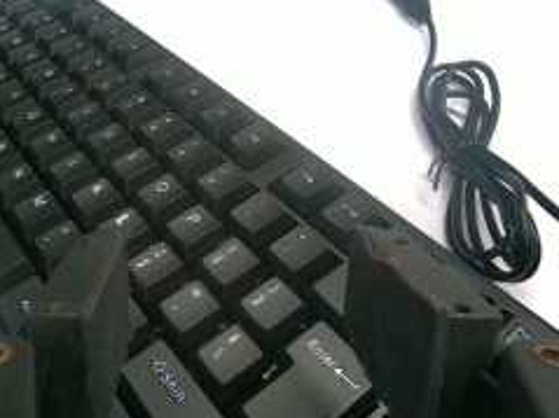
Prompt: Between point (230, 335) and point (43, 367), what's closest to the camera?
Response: point (43, 367)

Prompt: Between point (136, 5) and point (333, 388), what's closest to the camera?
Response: point (333, 388)

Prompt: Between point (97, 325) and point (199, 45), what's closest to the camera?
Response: point (97, 325)

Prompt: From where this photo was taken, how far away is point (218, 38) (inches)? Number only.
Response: 11.0

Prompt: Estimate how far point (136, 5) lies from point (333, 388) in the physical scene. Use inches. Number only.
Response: 10.2

